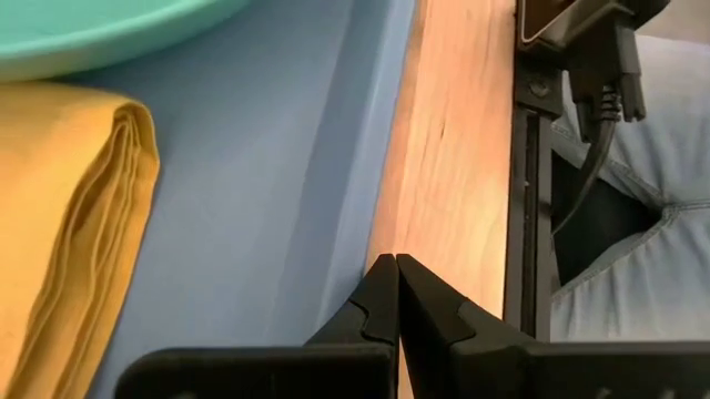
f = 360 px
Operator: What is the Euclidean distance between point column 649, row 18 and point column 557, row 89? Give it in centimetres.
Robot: 4.0 centimetres
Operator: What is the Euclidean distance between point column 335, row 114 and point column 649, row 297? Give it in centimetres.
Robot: 46.6 centimetres
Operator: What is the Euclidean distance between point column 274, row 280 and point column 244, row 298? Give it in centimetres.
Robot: 1.1 centimetres
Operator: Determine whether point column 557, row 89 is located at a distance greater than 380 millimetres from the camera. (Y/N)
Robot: N
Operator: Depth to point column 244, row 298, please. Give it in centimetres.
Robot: 11.6 centimetres
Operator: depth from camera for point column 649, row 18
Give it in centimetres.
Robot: 12.7 centimetres
